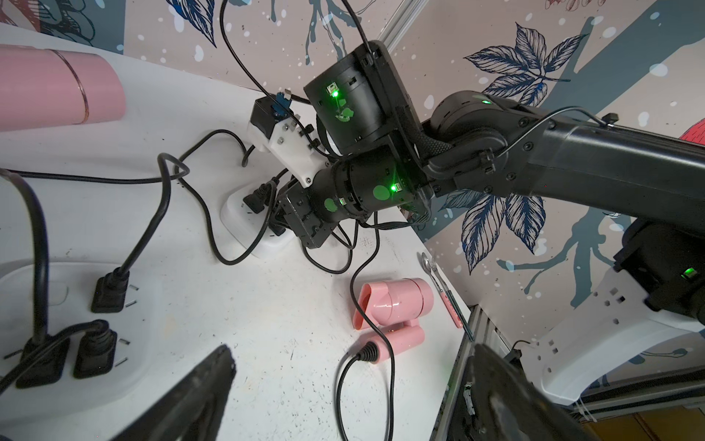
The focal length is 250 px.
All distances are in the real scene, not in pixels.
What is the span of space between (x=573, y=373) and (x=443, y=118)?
0.357 meters

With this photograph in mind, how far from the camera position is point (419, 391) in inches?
15.57

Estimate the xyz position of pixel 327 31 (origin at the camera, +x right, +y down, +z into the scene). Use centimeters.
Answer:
(-5.9, -43.2, 62.2)

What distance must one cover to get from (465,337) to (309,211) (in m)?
0.514

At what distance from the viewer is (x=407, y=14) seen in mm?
685

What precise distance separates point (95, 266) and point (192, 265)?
0.085 meters

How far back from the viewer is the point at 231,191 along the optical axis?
0.377 m

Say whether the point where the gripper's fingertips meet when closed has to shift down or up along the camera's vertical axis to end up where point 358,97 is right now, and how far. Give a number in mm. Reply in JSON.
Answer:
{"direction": "up", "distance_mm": 131}

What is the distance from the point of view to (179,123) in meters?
0.384

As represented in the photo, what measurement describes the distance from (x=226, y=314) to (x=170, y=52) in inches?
18.21

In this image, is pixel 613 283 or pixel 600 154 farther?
pixel 613 283

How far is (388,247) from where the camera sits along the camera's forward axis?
57.8 cm

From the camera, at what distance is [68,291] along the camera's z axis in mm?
188

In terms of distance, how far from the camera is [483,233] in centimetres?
66.8

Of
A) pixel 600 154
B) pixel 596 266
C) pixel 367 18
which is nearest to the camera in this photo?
pixel 600 154

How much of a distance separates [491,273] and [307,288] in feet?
1.789

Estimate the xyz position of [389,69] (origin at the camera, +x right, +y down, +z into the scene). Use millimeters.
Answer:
(27, -96, 174)

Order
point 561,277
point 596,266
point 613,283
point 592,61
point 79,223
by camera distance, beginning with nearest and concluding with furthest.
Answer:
point 79,223, point 613,283, point 592,61, point 596,266, point 561,277

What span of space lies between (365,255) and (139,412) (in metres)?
0.370

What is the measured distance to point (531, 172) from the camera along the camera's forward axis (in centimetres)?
17.9

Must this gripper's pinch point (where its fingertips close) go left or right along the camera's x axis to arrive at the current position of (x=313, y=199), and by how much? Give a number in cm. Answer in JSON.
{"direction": "left", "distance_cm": 3.9}

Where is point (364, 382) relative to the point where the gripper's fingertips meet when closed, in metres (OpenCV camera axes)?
(0.019, 0.165, 0.247)

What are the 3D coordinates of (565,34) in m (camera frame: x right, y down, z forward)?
(0.436, -0.344, 0.502)

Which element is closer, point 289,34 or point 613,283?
point 613,283

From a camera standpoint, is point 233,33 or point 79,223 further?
point 233,33

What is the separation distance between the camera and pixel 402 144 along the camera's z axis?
0.653 ft

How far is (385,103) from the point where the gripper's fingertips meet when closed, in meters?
0.160
